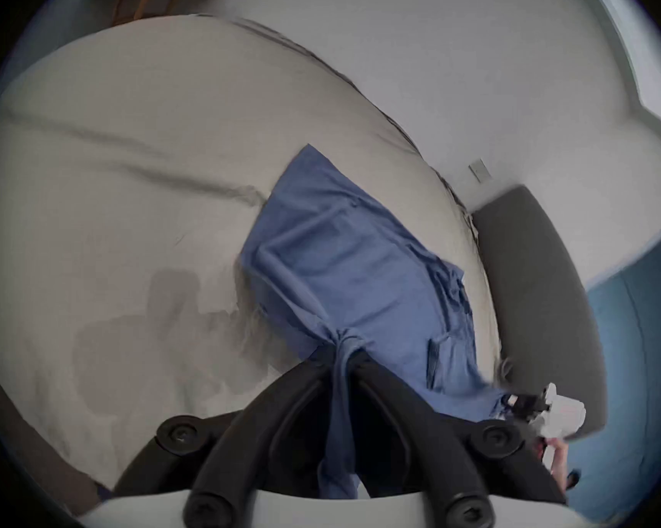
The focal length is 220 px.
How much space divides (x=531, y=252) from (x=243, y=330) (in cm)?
133.4

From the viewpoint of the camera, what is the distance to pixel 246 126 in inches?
12.48

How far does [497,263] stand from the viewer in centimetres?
101.1

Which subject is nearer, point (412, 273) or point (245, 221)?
point (245, 221)

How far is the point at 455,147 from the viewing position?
3.455 ft

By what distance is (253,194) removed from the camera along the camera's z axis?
27.6cm

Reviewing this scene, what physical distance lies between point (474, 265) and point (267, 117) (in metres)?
1.048

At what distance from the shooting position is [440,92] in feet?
2.707

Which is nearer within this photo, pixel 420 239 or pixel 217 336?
pixel 217 336

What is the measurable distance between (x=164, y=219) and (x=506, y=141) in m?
1.590

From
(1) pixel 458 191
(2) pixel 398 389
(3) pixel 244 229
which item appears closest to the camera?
(2) pixel 398 389

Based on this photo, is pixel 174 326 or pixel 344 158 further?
pixel 344 158

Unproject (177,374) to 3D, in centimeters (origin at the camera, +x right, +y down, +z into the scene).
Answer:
(-13.4, 9.7, 14.6)

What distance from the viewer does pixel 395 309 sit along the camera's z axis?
368 millimetres

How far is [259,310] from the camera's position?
0.214 meters

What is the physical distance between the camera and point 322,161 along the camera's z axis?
387 mm

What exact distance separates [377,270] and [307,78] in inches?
28.92

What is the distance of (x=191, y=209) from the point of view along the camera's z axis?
21.3cm

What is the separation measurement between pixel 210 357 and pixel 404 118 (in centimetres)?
134.4

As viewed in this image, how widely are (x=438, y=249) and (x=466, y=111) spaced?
0.928 meters

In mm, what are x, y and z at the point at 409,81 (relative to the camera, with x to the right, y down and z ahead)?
(405, -961, 831)

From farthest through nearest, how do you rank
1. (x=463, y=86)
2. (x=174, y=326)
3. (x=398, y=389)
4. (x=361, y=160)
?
1. (x=463, y=86)
2. (x=361, y=160)
3. (x=174, y=326)
4. (x=398, y=389)

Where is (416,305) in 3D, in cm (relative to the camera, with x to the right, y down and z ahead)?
(17.1, 8.5, 41.1)
